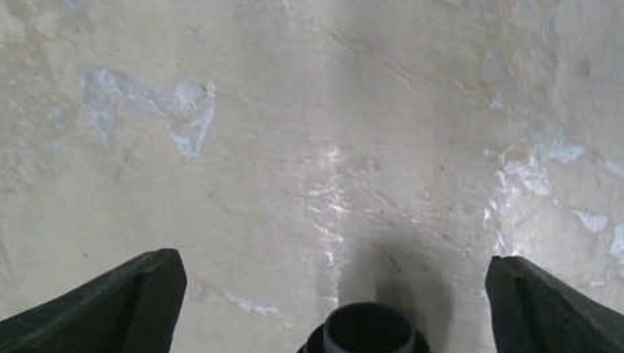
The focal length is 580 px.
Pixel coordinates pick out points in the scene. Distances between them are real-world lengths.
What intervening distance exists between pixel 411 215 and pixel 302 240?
45 millimetres

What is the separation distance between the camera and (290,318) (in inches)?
9.42

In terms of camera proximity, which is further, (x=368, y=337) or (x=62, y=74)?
(x=62, y=74)

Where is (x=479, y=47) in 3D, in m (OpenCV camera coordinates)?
(0.052, -0.040, 0.175)

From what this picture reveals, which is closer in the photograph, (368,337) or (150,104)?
(368,337)

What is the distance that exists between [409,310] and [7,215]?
18.5 cm

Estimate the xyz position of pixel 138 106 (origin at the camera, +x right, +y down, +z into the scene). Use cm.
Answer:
(-6.5, -2.7, 22.6)

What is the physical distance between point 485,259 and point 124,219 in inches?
5.83

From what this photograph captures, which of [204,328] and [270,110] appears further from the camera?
[204,328]

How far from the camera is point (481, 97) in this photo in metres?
0.180

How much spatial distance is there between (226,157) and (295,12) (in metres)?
0.062

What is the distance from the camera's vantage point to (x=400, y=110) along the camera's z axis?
0.191 m

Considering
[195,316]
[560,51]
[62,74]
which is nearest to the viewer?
[560,51]

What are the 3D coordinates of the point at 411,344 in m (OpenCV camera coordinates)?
(0.032, 0.054, 0.185)

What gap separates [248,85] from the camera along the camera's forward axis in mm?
207

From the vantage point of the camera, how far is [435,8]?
175mm

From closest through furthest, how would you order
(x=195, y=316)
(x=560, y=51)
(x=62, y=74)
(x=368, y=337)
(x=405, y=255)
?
(x=560, y=51), (x=368, y=337), (x=405, y=255), (x=62, y=74), (x=195, y=316)

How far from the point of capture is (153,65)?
8.55 inches

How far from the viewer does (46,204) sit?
0.262 m

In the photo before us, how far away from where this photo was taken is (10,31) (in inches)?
9.20

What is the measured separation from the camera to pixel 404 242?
0.684 ft

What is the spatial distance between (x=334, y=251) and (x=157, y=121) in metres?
0.084

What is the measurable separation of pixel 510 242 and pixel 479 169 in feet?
0.093
